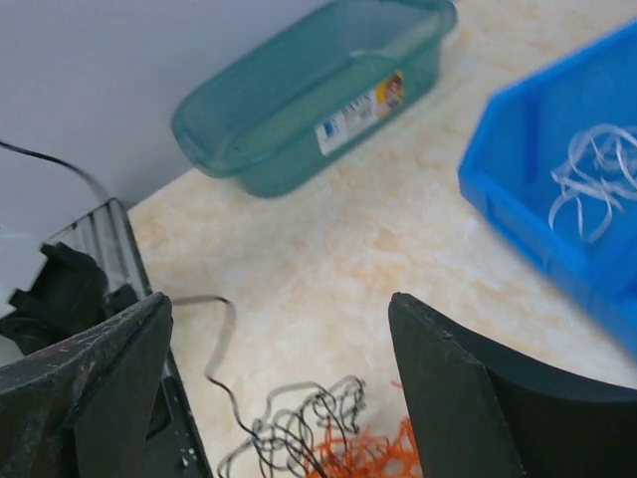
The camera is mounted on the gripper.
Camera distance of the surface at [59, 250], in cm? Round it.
The camera sees the surface at [59, 250] at a depth of 35 centimeters.
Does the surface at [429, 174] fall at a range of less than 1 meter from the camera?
Yes
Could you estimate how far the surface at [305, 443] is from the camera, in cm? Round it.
The surface at [305, 443] lies at roughly 33 centimeters from the camera.
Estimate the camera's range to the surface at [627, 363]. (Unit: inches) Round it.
The surface at [627, 363] lies at roughly 12 inches from the camera.
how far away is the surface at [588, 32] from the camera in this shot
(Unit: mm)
The camera is separated from the surface at [588, 32] by 546 millimeters.
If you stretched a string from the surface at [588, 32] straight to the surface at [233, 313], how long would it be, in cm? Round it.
The vector from the surface at [588, 32] to the surface at [233, 313] has a length of 54 centimeters.
